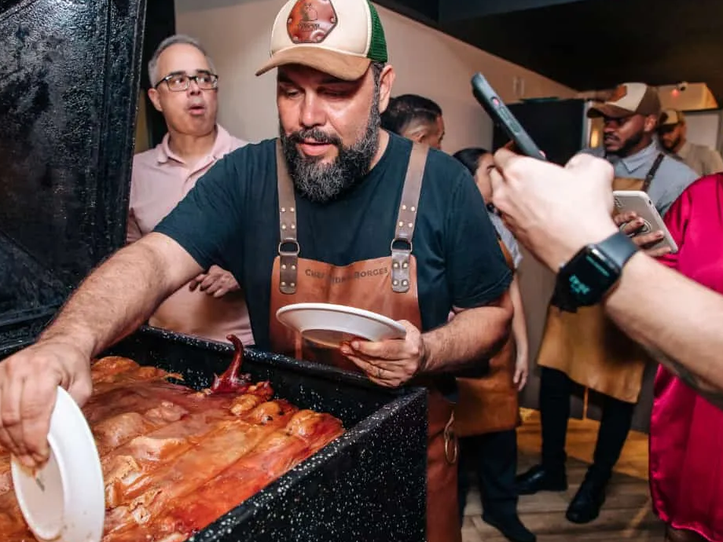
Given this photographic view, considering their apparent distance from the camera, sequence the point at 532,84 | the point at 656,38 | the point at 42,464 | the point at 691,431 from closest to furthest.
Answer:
1. the point at 42,464
2. the point at 691,431
3. the point at 656,38
4. the point at 532,84

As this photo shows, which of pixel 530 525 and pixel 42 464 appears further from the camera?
pixel 530 525

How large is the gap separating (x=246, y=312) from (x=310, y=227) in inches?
39.6

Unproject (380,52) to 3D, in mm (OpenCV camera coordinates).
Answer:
(52, -596, 1579)

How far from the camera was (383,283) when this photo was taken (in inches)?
60.2

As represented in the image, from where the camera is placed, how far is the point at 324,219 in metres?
1.59

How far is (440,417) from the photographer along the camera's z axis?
4.89 ft

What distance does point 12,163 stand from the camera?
165cm

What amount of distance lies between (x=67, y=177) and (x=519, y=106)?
446cm

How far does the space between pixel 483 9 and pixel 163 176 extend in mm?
2716

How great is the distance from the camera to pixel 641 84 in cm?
334

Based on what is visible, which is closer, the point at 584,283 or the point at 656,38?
the point at 584,283

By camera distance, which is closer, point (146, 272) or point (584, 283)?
point (584, 283)

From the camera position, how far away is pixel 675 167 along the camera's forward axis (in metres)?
3.15

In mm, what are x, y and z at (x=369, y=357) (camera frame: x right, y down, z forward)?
(17, 179, 1186)

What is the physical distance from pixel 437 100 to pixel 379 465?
12.6 ft

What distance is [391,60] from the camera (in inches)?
151

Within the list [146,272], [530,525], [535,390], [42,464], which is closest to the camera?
[42,464]

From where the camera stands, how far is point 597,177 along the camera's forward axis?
2.87 ft

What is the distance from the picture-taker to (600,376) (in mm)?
3048

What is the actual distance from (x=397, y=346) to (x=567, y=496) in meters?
2.66

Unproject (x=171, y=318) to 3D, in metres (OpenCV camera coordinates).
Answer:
(-0.82, 0.21, 2.47)

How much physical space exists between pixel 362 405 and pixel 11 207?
1.22 m
